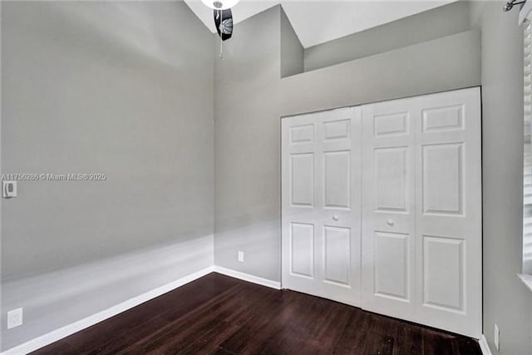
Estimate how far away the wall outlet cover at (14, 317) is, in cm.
189.6
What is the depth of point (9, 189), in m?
1.86
